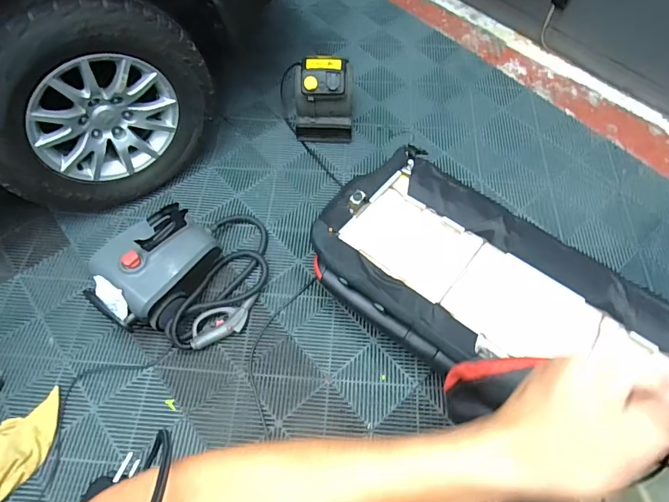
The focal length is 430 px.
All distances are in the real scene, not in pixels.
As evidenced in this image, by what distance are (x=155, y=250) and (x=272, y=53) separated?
1275 millimetres

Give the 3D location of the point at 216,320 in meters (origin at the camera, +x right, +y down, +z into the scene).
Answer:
(-0.376, 0.221, 1.377)

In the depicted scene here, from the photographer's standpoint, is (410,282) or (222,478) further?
(410,282)

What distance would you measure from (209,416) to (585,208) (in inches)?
57.45

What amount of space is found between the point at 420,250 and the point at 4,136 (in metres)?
1.221

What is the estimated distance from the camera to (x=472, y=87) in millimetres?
1884

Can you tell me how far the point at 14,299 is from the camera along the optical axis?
4.629 ft

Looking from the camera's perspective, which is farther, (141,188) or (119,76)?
(141,188)

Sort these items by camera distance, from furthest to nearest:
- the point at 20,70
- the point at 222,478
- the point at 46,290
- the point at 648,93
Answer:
the point at 648,93
the point at 46,290
the point at 20,70
the point at 222,478

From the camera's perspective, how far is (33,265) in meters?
1.467

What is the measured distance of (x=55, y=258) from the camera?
4.865ft

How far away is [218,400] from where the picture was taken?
1285 mm

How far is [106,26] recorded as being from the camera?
116.8cm

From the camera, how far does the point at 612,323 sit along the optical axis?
118.0 centimetres

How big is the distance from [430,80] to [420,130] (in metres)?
0.289

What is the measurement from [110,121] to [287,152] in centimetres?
63.6

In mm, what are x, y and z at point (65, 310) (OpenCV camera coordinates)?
(-871, 191, 1401)

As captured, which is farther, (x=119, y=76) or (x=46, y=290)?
(x=46, y=290)

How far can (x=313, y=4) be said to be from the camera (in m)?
2.183

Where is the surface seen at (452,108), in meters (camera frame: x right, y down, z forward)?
(0.499, -0.605, 1.838)

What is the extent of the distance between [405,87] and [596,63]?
0.823 metres

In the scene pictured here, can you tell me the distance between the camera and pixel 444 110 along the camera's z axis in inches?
72.34

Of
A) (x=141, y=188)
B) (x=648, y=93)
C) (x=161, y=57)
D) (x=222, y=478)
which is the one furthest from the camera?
(x=648, y=93)
